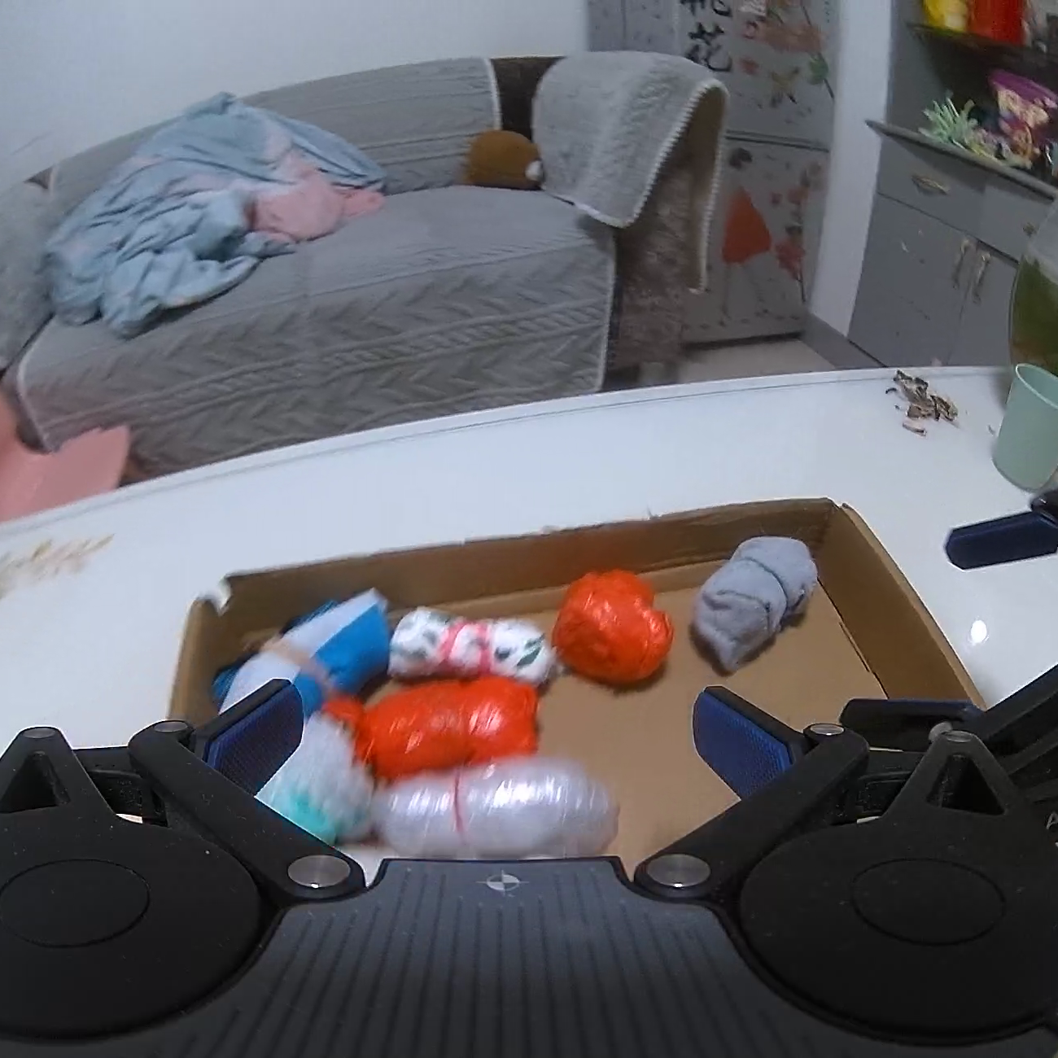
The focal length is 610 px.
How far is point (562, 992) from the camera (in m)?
0.04
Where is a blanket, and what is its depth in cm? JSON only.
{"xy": [229, 185], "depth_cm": 94.2}
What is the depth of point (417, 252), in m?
0.94
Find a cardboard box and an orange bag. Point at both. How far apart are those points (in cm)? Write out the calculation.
Cardboard box: at (867, 637), depth ≈ 24.9 cm
Orange bag: at (609, 633), depth ≈ 24.0 cm
Offset in the image plane ≈ 13.0 cm
Depth offset = 24.9 - 24.0 = 0.9 cm
Distance = √(offset in the image plane² + depth offset²) = √(13.0² + 0.9²) = 13.0 cm
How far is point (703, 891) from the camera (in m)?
0.05
